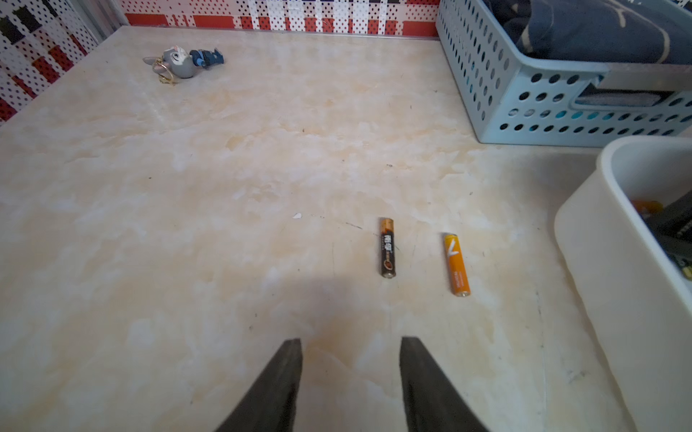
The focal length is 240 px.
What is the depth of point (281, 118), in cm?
27.2
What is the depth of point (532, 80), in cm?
19.9
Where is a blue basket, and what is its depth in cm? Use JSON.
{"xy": [520, 92], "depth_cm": 20.5}
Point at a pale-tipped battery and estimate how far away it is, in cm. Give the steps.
Location: (387, 269)
Endpoints: (386, 218), (388, 277)
Span in pixels = √((388 − 386)² + (277 − 218)²) = 59 px
Physical span ≈ 4.4 cm
Distance from the camera = focal length × physical span / span in pixels = 240 × 4.4 / 59 = 17.9 cm
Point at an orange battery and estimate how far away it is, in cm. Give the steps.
Location: (457, 270)
Endpoints: (448, 234), (462, 296)
Span in pixels = √((462 − 448)² + (296 − 234)²) = 64 px
Physical span ≈ 4.4 cm
Distance from the camera = focal length × physical span / span in pixels = 240 × 4.4 / 64 = 16.5 cm
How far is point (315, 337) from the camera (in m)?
0.157
